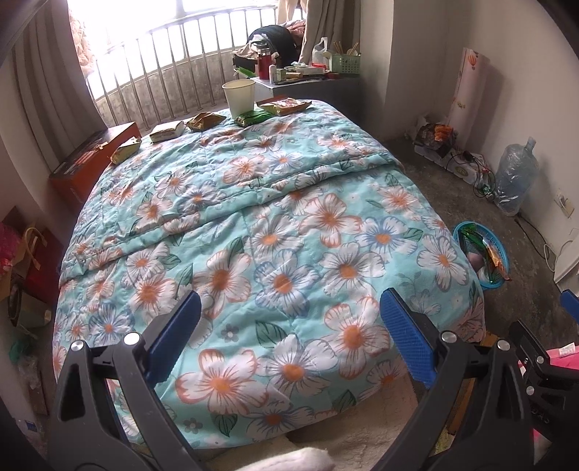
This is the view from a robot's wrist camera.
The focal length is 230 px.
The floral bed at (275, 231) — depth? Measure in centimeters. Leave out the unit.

25.4

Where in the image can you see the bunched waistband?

Bunched waistband not found

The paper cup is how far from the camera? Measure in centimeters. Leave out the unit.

39.5

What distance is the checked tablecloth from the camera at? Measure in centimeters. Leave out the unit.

Not visible

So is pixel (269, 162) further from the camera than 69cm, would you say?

No

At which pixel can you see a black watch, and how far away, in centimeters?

No black watch in this image

